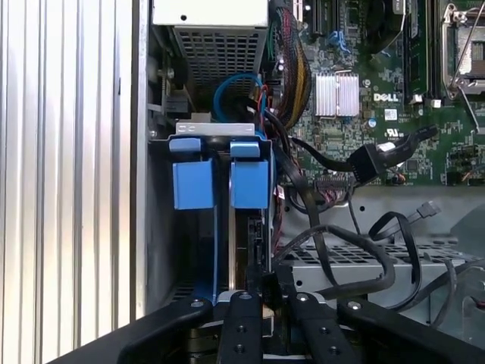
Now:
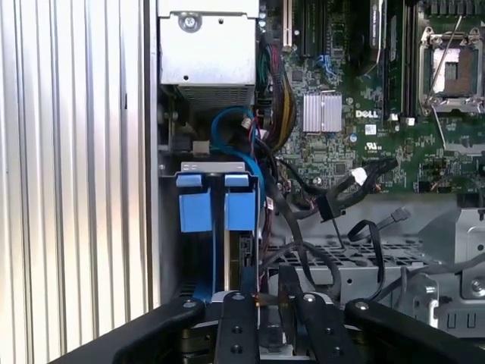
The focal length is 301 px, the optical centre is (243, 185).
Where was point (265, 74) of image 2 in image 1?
[274, 50]
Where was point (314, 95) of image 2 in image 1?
[327, 76]
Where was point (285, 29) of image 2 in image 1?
[295, 4]
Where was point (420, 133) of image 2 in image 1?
[446, 118]
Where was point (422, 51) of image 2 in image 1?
[445, 29]
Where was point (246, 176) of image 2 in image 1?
[256, 143]
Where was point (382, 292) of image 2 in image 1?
[419, 294]
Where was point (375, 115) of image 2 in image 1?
[395, 99]
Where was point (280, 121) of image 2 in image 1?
[292, 93]
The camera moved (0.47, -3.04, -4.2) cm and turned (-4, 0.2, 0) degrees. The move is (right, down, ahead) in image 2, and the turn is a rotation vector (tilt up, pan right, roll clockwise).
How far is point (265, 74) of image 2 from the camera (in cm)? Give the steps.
Same point in image 1: (274, 50)
Lens distortion: small
Without the rotation = (274, 50) rotated by (4, -0.2, 0) degrees = (274, 24)
Shift in y = 24 - 74 = -50 px
Pixels from centre = 24 - 185 = -161 px
Depth = (focal length * move down - pixels from centre * move ahead) / shift = (301 * (-3.04) - (-161) * (-4.2)) / (-50) = (-915.04 - 676.2) / (-50) = -1591.24 / (-50) = 31.8 cm
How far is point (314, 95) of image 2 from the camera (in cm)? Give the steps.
Same point in image 1: (327, 76)
Lens distortion: small
Without the rotation = (327, 76) rotated by (4, -0.2, 0) degrees = (328, 52)
Shift in y = 52 - 95 = -43 px
Pixels from centre = 52 - 185 = -133 px
Depth = (focal length * move down - pixels from centre * move ahead) / shift = (301 * (-3.04) - (-133) * (-4.2)) / (-43) = (-915.04 - 558.6) / (-43) = -1473.64 / (-43) = 34.3 cm
